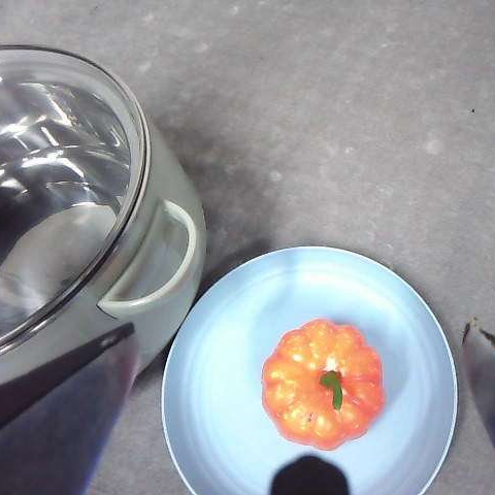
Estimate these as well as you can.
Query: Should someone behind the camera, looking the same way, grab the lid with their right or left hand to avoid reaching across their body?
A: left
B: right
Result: A
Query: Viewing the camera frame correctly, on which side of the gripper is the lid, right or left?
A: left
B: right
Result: A
